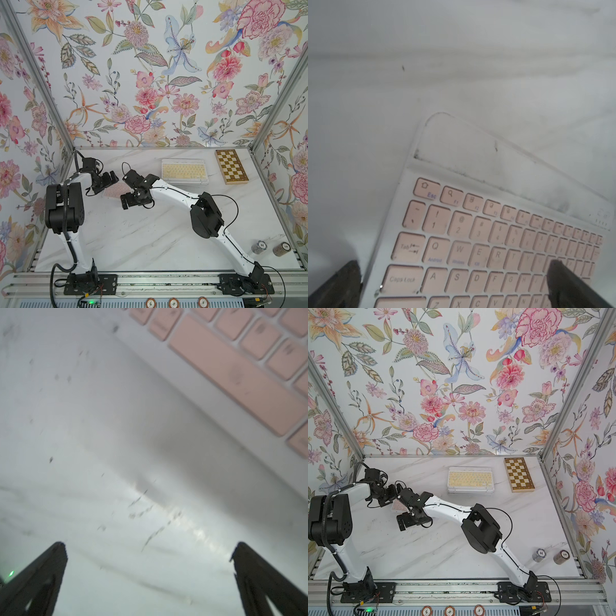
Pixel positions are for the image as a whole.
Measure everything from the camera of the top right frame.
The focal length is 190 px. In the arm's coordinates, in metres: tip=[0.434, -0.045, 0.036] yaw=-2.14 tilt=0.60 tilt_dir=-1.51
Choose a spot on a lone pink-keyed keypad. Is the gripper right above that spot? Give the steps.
Lone pink-keyed keypad: pixel (480, 263)
Where the gripper would land: (438, 250)
Offset right in the picture ≈ 0.030 m
Offset up in the picture ≈ -0.017 m
Picture right, in the arm's axes = (cos(yaw), sin(yaw)) = (cos(-2.14), sin(-2.14)) = (-0.539, -0.842)
Picture up, in the arm's axes = (-sin(yaw), cos(yaw)) = (0.842, -0.539)
Move = offset right × picture right + offset up × picture up = 0.030 × (-0.539, -0.842) + (-0.017) × (0.842, -0.539) = (-0.030, -0.016) m
New position = tip + move = (0.434, -0.045) + (-0.030, -0.016) = (0.404, -0.061) m
Distance to move = √((-0.030)² + (-0.016)²) = 0.034 m
Lined up (within 0.02 m)? 0.034 ≥ 0.02, so no
